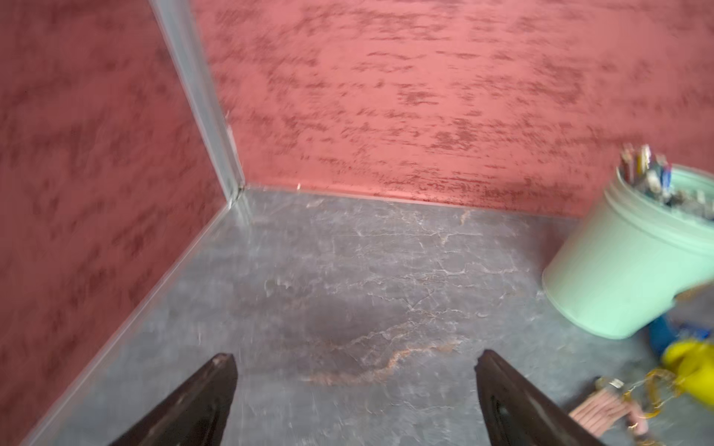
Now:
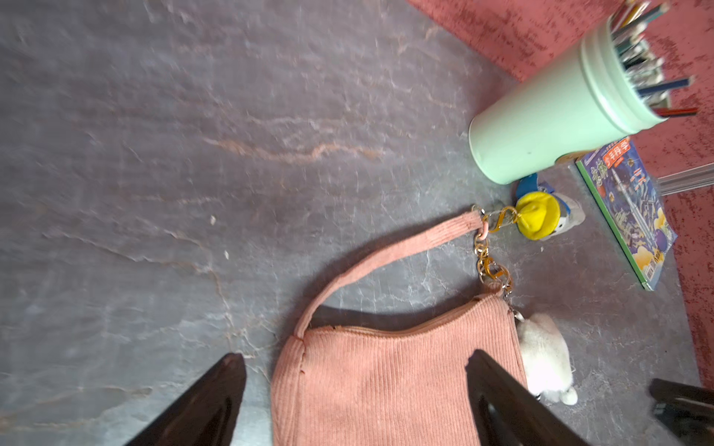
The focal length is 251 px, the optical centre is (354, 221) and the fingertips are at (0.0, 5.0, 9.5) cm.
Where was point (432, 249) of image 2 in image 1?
out of view
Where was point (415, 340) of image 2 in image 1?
out of view
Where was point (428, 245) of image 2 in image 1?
out of view
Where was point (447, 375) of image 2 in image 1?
out of view
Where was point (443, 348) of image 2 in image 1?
out of view
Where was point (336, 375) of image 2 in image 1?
out of view
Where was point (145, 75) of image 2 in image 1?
[262, 337]
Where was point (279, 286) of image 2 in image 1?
out of view
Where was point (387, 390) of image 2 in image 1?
out of view
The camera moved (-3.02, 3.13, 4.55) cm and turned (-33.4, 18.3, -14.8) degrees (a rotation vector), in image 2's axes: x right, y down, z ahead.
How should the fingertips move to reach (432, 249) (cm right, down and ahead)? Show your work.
Same point in image 1: out of view, so can't triangulate
Depth ≈ 29.0 cm
Right of the camera = (x - centre x) · depth / focal length = (432 - 354) · 29.0 / 251 = 9.0 cm
Down from the camera = (y - centre y) · depth / focal length = (249 - 221) · 29.0 / 251 = 3.2 cm
From the fingertips = (right, down, depth) - fingertips = (9.0, 3.2, 29.0) - (0.0, 5.0, 9.5) = (9.0, -1.8, 19.5) cm
Between the fingers? no
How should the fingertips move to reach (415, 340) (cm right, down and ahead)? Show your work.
Same point in image 1: out of view, so can't triangulate
Depth ≈ 22.9 cm
Right of the camera ≈ 5.6 cm
Down from the camera ≈ 10.2 cm
From the fingertips = (right, down, depth) - fingertips = (5.6, 10.2, 22.9) - (0.0, 5.0, 9.5) = (5.6, 5.2, 13.4) cm
Between the fingers? no
